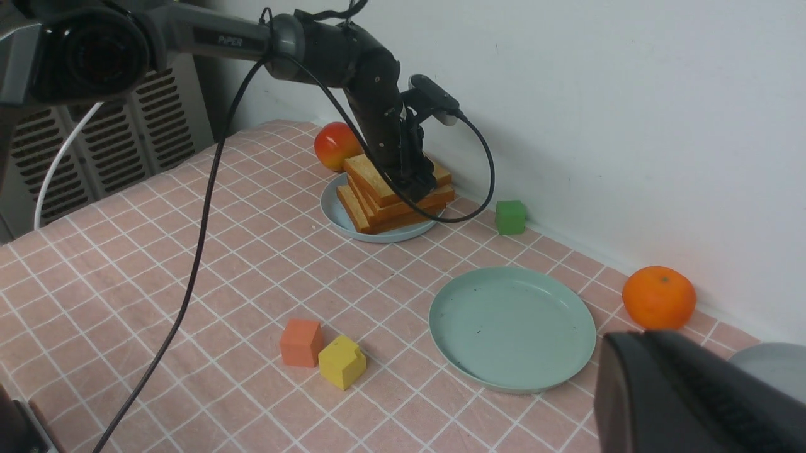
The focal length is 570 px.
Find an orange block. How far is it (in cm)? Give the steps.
Location: (300, 340)
Endpoints: (300, 366), (304, 320)
Size in pixels = √((304 − 300)² + (366 − 320)²) = 46 px
True size ≈ 5.0 cm
Depth = focal length × true size ÷ size in pixels = 570 × 5.0 ÷ 46 = 62.0 cm
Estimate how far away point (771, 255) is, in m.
0.613
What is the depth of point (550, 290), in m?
0.705
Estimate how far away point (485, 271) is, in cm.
72.2
